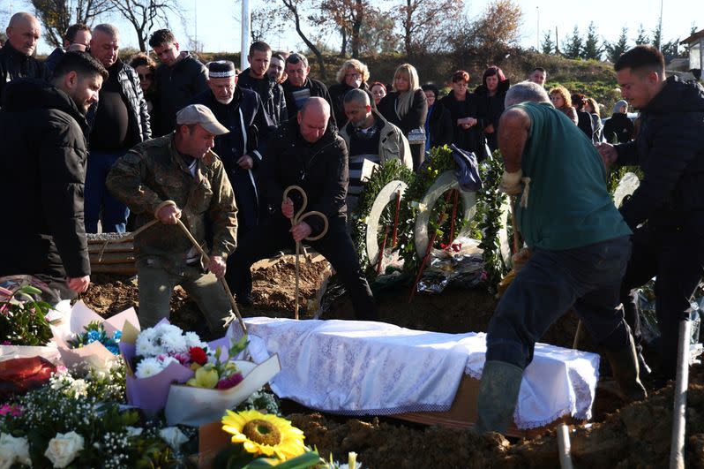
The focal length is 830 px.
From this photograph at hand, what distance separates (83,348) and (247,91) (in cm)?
511

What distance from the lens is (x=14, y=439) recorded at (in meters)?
2.78

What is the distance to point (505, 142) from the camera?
430cm

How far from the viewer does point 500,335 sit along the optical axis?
4.13 meters

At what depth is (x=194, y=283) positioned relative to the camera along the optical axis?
5.81 m

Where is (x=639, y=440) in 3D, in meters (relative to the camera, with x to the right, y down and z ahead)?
(1.21, 0.87, 3.50)

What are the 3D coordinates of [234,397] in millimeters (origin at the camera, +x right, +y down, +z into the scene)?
(-423, 583, 2982)

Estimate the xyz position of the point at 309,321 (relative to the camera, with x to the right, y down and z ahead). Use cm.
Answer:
(-30, 60, 574)

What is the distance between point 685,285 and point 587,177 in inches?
52.4

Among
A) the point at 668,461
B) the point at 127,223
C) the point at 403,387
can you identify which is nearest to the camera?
the point at 668,461

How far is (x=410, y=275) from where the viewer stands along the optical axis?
26.5 ft

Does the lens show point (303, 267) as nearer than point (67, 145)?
No

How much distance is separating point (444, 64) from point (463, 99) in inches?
1176

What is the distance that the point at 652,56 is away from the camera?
16.9ft

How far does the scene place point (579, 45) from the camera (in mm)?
58156

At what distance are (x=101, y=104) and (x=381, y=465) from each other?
5.47 m

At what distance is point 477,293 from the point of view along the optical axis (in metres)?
7.78

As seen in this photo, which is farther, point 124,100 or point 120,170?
point 124,100

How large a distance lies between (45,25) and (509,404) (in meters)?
34.5

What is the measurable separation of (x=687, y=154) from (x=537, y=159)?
123cm

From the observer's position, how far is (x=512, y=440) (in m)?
4.77

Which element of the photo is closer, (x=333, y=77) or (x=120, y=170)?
(x=120, y=170)

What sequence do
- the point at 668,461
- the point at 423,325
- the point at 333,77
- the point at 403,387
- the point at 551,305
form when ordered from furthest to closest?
the point at 333,77 → the point at 423,325 → the point at 403,387 → the point at 551,305 → the point at 668,461
